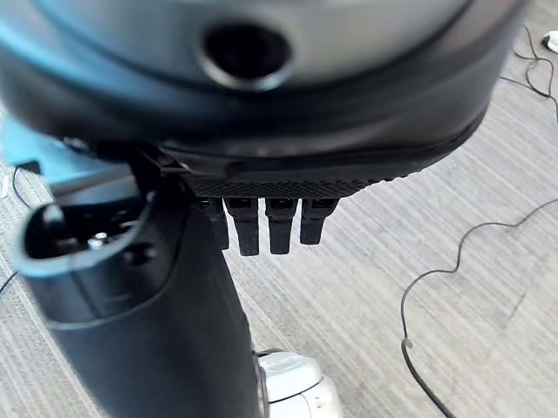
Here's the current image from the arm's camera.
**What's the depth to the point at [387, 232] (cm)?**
Somewhere near 69.1 cm.

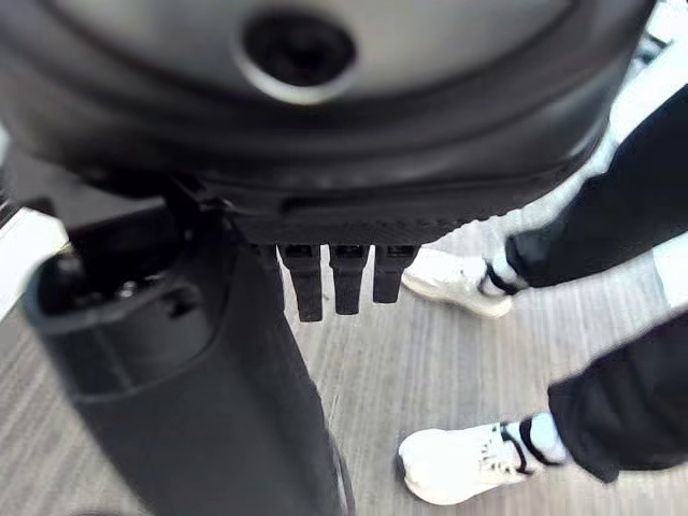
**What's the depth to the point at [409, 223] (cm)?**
Somewhere near 7.9 cm.

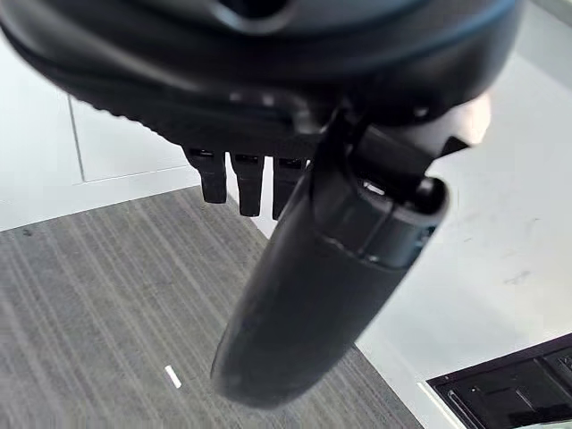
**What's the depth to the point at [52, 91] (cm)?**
Somewhere near 46.4 cm.

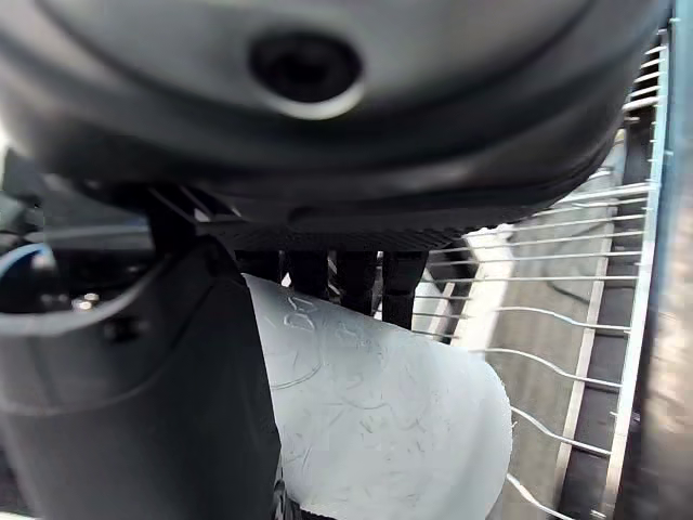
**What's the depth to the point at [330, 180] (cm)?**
Somewhere near 5.8 cm.

